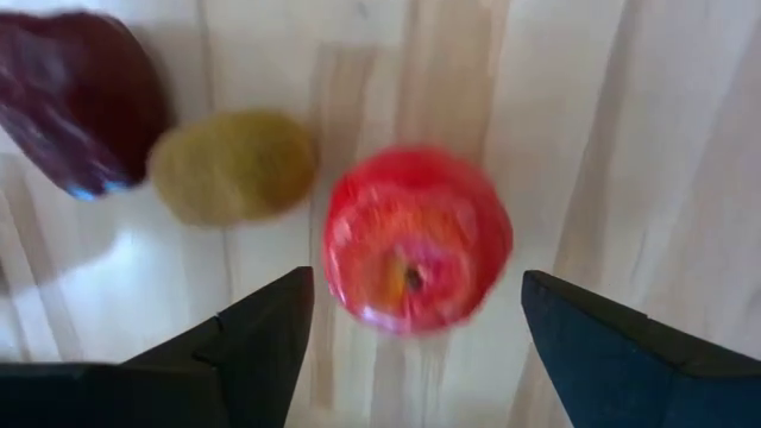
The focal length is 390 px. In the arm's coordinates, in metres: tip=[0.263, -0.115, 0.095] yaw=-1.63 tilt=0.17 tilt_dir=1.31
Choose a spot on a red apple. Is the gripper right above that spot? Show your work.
Red apple: at (416, 239)
Spot straight below the gripper: (425, 250)
Error right in the image ≈ -0.002 m
Error up in the image ≈ 0.004 m
Image right, in the arm's axes = (cos(yaw), sin(yaw)) = (cos(-1.63), sin(-1.63)) = (-0.059, -0.998)
Image up, in the arm's axes = (-sin(yaw), cos(yaw)) = (0.998, -0.059)
Move = error right × image right + error up × image up = -0.002 × (-0.059, -0.998) + 0.004 × (0.998, -0.059) = (0.004, 0.002) m
Goal = tip + move = (0.263, -0.115) + (0.004, 0.002) = (0.267, -0.113) m
Distance to move = √(0.004² + 0.002²) = 0.004 m
Lined up (within 0.02 m)? 0.004 < 0.02, so yes
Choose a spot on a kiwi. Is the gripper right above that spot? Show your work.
Kiwi: at (232, 168)
Spot straight below the gripper: (425, 250)
Error right in the image ≈ -0.081 m
Error up in the image ≈ 0.023 m
Image right, in the arm's axes = (cos(yaw), sin(yaw)) = (cos(-1.63), sin(-1.63)) = (-0.059, -0.998)
Image up, in the arm's axes = (-sin(yaw), cos(yaw)) = (0.998, -0.059)
Move = error right × image right + error up × image up = -0.081 × (-0.059, -0.998) + 0.023 × (0.998, -0.059) = (0.028, 0.079) m
Goal = tip + move = (0.263, -0.115) + (0.028, 0.079) = (0.291, -0.036) m
Distance to move = √(0.028² + 0.079²) = 0.084 m
Lined up (within 0.02 m)? 0.084 ≥ 0.02, so no
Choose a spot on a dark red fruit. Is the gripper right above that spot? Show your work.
Dark red fruit: at (77, 100)
Spot straight below the gripper: (425, 250)
Error right in the image ≈ -0.145 m
Error up in the image ≈ 0.050 m
Image right, in the arm's axes = (cos(yaw), sin(yaw)) = (cos(-1.63), sin(-1.63)) = (-0.059, -0.998)
Image up, in the arm's axes = (-sin(yaw), cos(yaw)) = (0.998, -0.059)
Move = error right × image right + error up × image up = -0.145 × (-0.059, -0.998) + 0.050 × (0.998, -0.059) = (0.058, 0.142) m
Goal = tip + move = (0.263, -0.115) + (0.058, 0.142) = (0.321, 0.027) m
Distance to move = √(0.058² + 0.142²) = 0.153 m
Lined up (within 0.02 m)? 0.153 ≥ 0.02, so no
